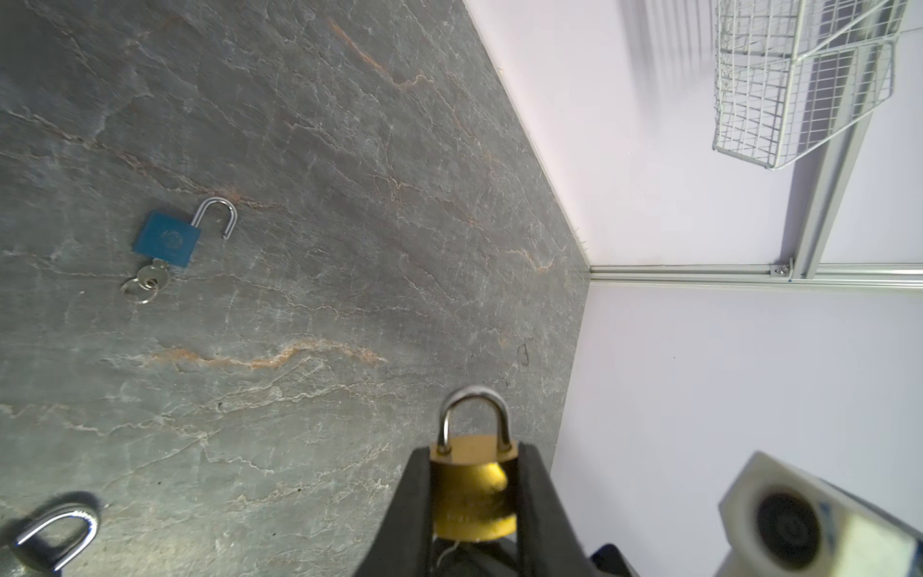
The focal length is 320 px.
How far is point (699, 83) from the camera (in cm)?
43.9
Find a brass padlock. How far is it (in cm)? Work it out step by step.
Position in the image: (472, 467)
Endpoints: (431, 463), (516, 463)
Apparent size = 516 - 431 = 85 px
True size ~ 2.2 cm
Distance = focal length * true size / apparent size = 320 * 2.2 / 85 = 8.3 cm
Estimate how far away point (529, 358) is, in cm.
57.2
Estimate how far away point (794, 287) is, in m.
0.636
